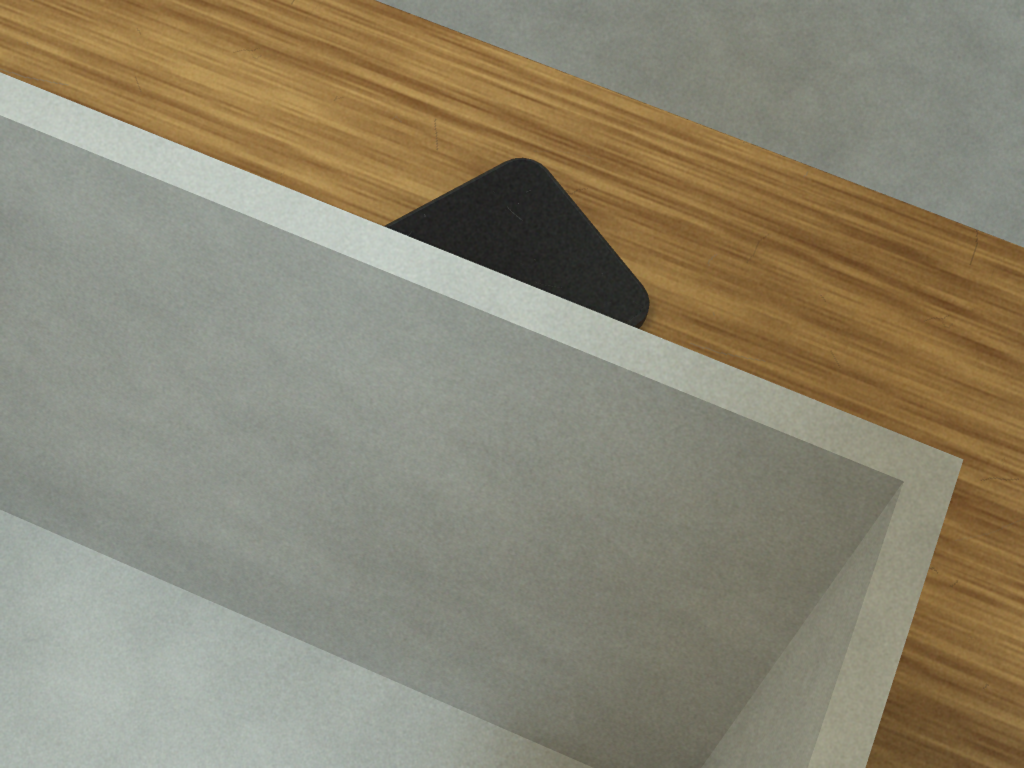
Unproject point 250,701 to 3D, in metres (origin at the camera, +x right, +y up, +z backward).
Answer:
(-0.072, -0.088, -0.461)

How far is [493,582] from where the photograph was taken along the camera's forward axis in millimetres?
373

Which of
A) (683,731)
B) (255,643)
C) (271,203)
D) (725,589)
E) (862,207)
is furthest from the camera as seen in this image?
(862,207)

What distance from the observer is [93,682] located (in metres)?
0.460

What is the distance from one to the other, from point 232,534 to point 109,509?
0.043 metres

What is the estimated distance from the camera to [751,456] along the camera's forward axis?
278 millimetres

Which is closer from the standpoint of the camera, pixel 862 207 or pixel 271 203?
pixel 271 203

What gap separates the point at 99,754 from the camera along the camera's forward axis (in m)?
0.451

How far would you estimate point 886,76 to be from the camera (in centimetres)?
177.3

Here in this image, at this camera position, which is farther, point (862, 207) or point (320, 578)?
point (862, 207)

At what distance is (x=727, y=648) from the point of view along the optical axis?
0.351 metres

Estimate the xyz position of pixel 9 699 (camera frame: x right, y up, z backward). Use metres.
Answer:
(-0.137, -0.086, -0.456)

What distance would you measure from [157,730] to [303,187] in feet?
0.603

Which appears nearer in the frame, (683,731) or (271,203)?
(271,203)

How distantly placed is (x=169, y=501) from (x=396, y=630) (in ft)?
0.218

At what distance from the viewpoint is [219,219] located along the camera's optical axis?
0.929 ft

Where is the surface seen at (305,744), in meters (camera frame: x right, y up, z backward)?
(-0.057, -0.099, -0.456)

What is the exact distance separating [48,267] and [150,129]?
0.759ft

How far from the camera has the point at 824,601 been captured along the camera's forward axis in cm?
30.5

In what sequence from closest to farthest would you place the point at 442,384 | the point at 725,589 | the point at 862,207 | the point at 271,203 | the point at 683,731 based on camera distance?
the point at 271,203, the point at 442,384, the point at 725,589, the point at 683,731, the point at 862,207

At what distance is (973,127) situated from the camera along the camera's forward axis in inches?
68.92

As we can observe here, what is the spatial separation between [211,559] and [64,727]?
64 millimetres

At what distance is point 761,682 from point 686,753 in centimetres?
6.6
